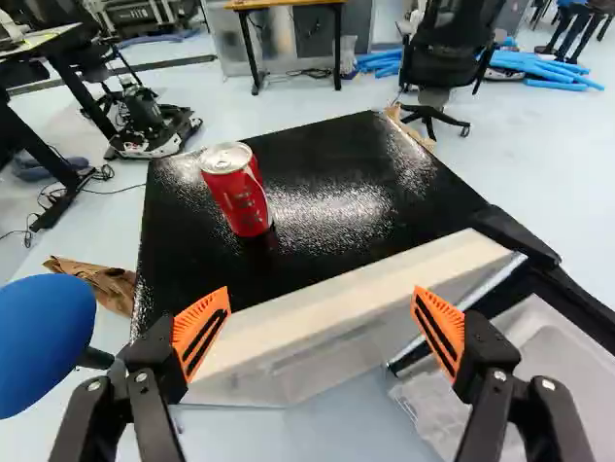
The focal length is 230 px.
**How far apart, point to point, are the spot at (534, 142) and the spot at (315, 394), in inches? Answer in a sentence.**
The distance separating the spot at (534, 142) and the spot at (315, 394) is roughly 90.7 in.

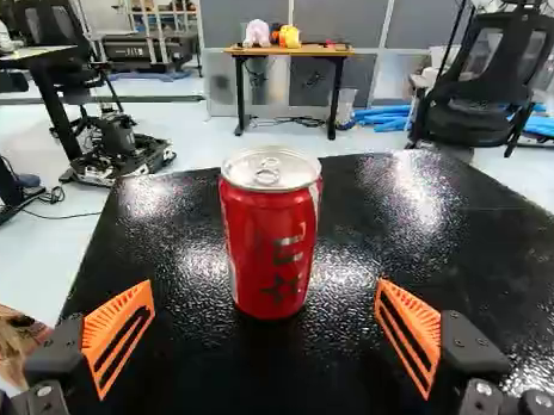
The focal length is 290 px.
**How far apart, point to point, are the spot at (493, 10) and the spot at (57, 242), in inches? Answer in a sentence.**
The distance separating the spot at (493, 10) and the spot at (57, 242) is roughly 112.3 in.

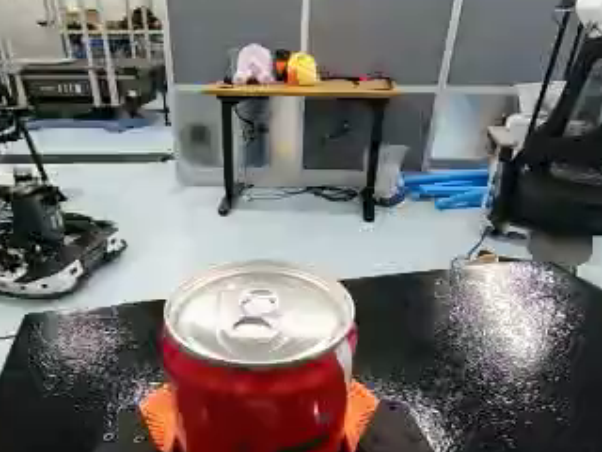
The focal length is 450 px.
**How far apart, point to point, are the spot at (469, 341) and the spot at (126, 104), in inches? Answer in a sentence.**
The distance separating the spot at (469, 341) and the spot at (126, 104) is roughly 216.9 in.

